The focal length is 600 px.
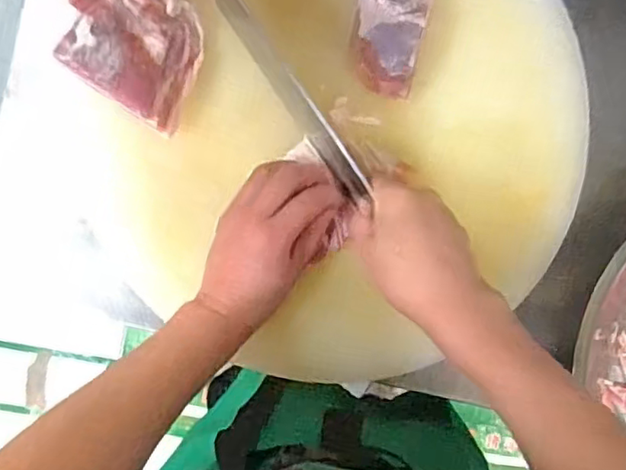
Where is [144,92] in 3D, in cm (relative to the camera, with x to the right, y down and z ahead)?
(-12.5, -10.5, 50.4)

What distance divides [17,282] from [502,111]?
123.5cm

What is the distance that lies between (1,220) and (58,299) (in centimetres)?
20.1

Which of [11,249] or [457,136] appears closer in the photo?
[457,136]

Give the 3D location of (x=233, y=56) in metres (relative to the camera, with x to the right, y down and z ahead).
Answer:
(-0.064, -0.149, 0.557)

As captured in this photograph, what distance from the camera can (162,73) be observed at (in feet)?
1.682

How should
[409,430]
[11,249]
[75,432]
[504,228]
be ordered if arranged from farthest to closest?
[11,249]
[409,430]
[504,228]
[75,432]

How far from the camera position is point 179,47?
0.521 m

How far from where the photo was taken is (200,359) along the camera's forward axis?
0.451 metres

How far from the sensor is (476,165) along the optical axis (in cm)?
54.6

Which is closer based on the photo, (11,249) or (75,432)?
(75,432)

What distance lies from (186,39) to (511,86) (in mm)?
280

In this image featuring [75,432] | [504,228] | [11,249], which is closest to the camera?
[75,432]

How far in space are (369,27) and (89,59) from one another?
0.217 metres

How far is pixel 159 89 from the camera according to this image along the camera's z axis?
51.1cm

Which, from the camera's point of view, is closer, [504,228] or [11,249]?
[504,228]

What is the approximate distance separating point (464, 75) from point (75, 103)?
1111 mm

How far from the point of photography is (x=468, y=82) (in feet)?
1.823

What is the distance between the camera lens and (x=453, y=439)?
0.598 metres

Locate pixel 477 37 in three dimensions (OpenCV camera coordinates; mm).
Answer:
(150, -174, 556)

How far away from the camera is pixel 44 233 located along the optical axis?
144.8 centimetres

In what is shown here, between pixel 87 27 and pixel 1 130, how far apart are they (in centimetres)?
104.8

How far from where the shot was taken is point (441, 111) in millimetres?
555
